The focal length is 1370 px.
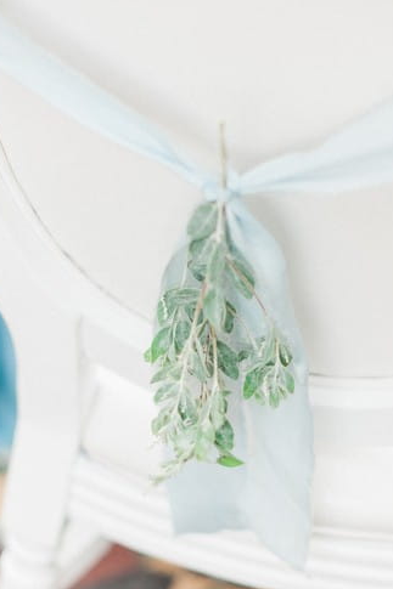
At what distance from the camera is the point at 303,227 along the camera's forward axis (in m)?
0.82

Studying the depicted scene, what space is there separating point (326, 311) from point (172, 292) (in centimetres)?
10

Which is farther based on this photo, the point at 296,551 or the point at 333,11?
the point at 296,551

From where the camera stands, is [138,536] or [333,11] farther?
[138,536]

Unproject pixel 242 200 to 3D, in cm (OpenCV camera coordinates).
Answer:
(3, -6, 80)

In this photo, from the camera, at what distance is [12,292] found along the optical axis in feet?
3.13

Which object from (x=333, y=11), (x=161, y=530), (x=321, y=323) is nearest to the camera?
(x=333, y=11)

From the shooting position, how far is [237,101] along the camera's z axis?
76 cm

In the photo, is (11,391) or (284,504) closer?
(284,504)

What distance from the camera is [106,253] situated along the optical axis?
2.97 ft

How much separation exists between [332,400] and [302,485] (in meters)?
0.07

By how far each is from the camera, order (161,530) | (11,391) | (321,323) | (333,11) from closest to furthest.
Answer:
(333,11), (321,323), (161,530), (11,391)

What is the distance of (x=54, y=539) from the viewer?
112cm

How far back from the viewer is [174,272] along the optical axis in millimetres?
843

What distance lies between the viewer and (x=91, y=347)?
97 cm

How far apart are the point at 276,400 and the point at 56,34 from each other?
0.26 meters

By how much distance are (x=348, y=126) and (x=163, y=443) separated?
0.33 meters

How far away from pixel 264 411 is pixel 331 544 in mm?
158

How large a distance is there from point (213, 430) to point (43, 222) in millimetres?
179

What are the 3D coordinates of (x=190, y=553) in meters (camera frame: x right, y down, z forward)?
(0.00, 0.20, 1.06)

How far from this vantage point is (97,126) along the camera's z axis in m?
0.77

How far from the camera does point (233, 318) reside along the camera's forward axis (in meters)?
0.86

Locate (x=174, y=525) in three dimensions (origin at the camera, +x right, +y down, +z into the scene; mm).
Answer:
(-16, 172, 1019)
